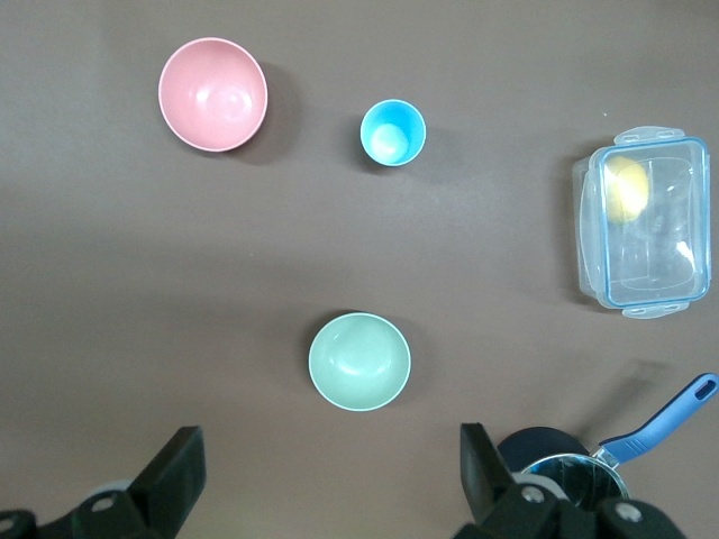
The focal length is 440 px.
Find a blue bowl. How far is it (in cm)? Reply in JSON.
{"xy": [393, 131], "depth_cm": 57.7}
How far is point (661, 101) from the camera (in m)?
0.570
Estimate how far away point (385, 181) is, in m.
0.590
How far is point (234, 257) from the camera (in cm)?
60.7
